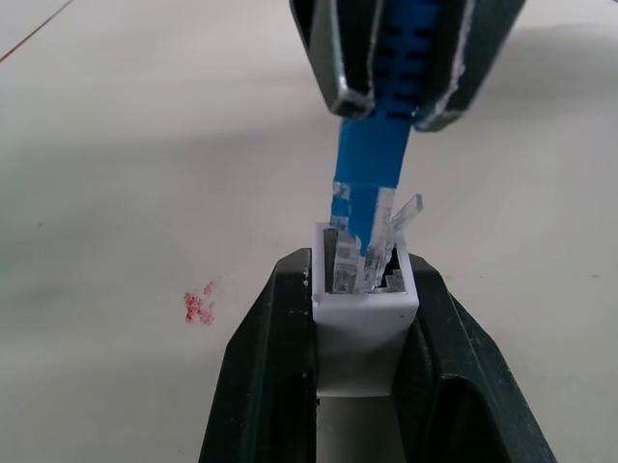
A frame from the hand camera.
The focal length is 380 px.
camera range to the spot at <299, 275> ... 2.9 inches.
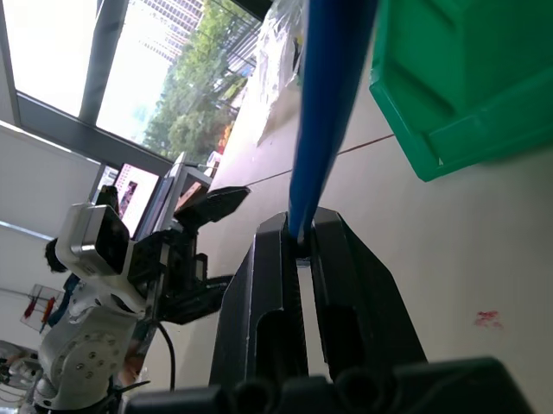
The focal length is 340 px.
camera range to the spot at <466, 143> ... 6.9 inches.
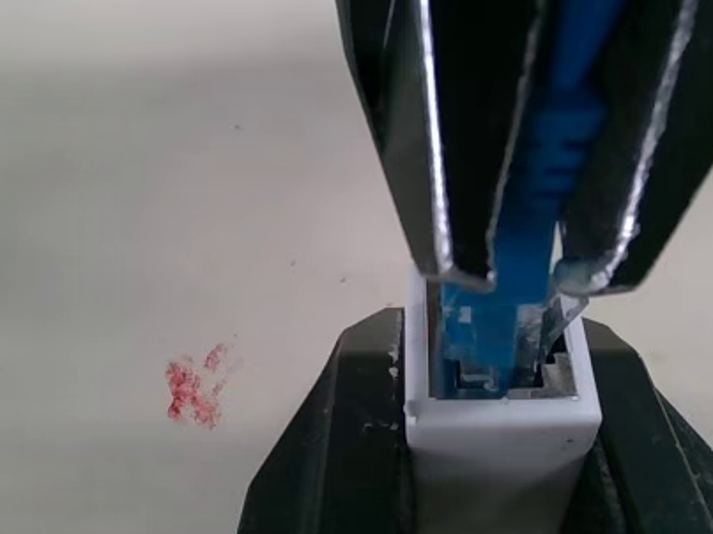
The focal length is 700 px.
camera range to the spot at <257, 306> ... 4.9 inches.
